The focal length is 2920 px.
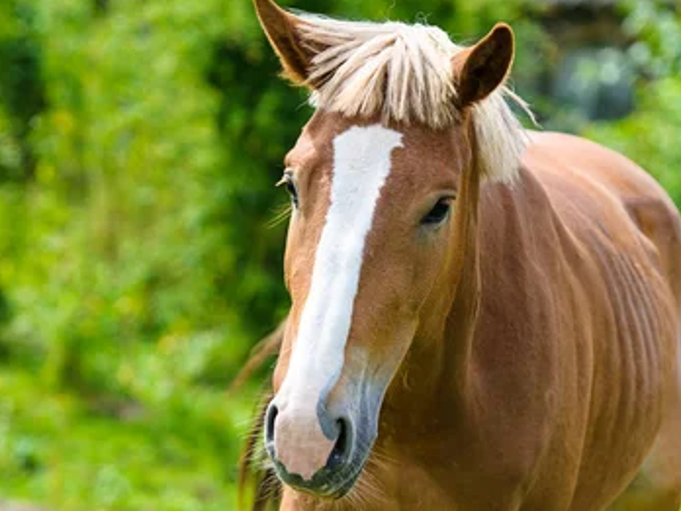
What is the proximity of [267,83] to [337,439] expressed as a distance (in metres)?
13.3

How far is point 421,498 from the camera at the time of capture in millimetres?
6265

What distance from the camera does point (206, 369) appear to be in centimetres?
1892

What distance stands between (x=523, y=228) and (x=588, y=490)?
1041 millimetres

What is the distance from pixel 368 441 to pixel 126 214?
46.1 ft

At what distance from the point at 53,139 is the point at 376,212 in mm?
12754

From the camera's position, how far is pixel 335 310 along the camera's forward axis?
5186 mm

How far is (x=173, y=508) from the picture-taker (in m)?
15.5

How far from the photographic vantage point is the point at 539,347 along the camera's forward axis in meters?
6.59

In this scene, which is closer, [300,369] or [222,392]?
[300,369]

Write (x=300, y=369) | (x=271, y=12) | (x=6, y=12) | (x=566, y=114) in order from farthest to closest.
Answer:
1. (x=566, y=114)
2. (x=6, y=12)
3. (x=271, y=12)
4. (x=300, y=369)

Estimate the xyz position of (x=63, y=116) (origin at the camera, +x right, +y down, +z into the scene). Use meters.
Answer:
(-1.69, -0.85, 17.93)

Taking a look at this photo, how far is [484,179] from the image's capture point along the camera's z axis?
6408 mm

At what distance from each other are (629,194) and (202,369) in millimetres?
9360

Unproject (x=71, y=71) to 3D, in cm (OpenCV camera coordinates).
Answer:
(-163, -112, 1775)

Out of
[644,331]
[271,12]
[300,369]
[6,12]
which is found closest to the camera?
[300,369]

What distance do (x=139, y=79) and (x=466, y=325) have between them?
40.6ft

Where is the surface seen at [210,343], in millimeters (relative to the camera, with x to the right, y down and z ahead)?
(-838, 567, 18830)

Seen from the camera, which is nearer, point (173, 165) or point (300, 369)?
point (300, 369)

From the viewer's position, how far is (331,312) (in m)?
5.18

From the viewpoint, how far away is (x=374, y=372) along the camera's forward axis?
5379 millimetres

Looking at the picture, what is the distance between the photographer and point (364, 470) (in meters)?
6.22
